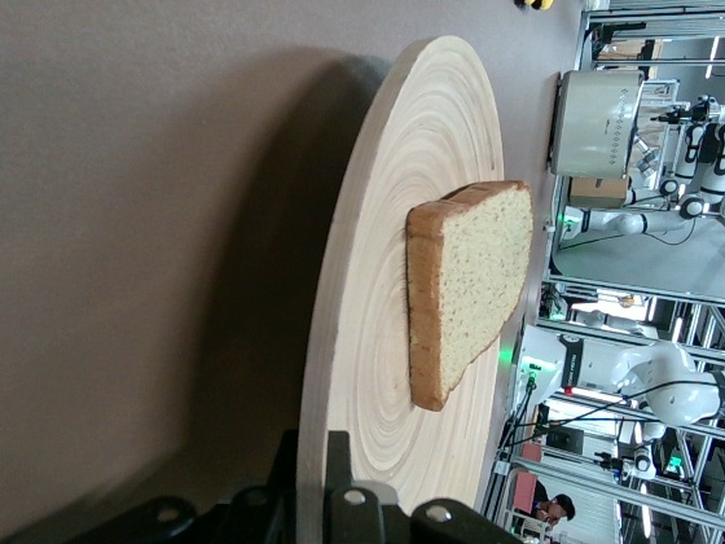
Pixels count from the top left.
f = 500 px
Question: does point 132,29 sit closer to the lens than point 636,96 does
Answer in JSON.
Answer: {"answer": true}

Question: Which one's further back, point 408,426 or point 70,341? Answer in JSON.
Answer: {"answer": "point 408,426"}

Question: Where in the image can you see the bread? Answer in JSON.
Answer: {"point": [466, 279]}

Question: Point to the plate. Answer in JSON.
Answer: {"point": [404, 207]}

